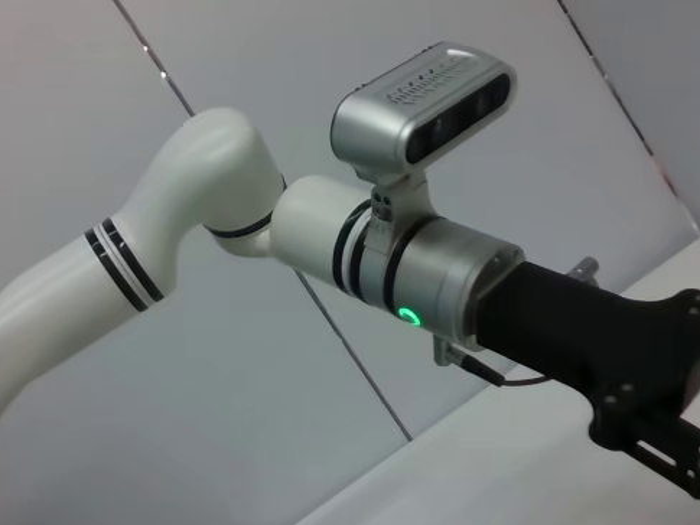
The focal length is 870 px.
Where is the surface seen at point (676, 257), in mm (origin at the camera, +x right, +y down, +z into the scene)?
(355, -5, 966)

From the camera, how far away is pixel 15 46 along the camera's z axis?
33.24 inches

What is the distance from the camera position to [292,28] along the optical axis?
90.8 centimetres

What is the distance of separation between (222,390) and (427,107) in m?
0.535

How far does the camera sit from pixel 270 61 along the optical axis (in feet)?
2.966

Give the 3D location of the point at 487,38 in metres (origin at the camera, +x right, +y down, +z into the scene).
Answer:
(0.147, -0.242, 0.958)

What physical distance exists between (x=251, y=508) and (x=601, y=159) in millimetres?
539

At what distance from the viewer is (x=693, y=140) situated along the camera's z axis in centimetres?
92.0

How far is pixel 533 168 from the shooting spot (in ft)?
3.183

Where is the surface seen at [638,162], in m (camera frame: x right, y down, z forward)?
(0.323, -0.112, 0.996)

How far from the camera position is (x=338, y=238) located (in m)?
0.513

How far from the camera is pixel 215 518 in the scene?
2.940 ft

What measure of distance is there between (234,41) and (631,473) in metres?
0.565

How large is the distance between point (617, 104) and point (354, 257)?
1.947 ft

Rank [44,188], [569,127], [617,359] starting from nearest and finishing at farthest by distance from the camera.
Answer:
[617,359]
[44,188]
[569,127]

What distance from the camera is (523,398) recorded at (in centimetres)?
84.8

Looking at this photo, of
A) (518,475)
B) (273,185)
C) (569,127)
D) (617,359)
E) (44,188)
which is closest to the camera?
(617,359)

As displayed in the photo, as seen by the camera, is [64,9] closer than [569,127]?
Yes

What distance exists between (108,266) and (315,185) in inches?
5.40

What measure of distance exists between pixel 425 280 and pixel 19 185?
52.6cm

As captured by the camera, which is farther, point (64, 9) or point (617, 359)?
point (64, 9)

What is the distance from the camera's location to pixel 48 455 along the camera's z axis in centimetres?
86.0

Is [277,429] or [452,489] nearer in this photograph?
[452,489]
